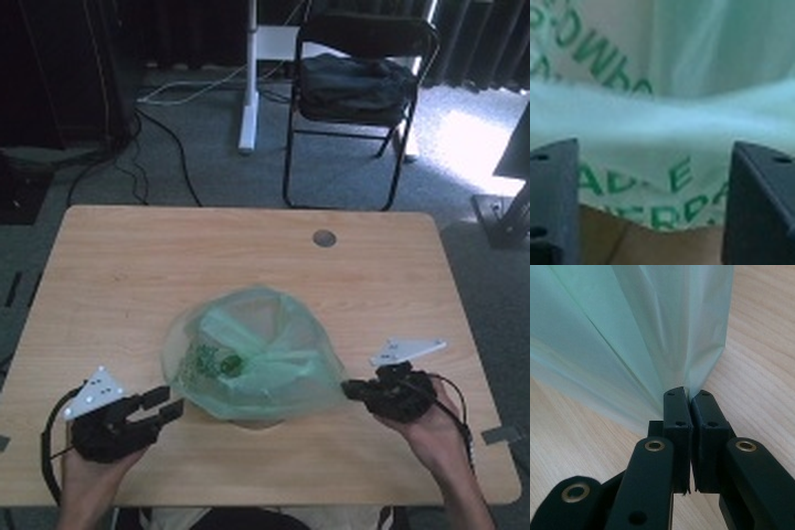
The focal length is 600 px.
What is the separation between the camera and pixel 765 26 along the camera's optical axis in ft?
0.411

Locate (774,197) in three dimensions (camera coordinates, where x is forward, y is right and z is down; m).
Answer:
(0.087, 0.016, 0.009)

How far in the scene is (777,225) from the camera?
84 millimetres

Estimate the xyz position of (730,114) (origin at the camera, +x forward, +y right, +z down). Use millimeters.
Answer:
(118, 13, -3)

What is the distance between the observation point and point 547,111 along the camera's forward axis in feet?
0.393

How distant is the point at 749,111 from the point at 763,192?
3.2cm

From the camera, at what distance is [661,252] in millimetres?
206

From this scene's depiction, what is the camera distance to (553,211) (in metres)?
0.079

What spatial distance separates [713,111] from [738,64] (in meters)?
0.010

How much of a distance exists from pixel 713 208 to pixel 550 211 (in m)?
0.067

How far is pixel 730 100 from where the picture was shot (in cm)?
11.9

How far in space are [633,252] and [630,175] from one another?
80mm

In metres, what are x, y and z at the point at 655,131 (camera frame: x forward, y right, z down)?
(0.117, -0.002, 0.000)

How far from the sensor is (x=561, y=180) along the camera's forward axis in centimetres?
8.8

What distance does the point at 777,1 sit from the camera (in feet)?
0.415

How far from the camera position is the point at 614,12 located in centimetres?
12.9
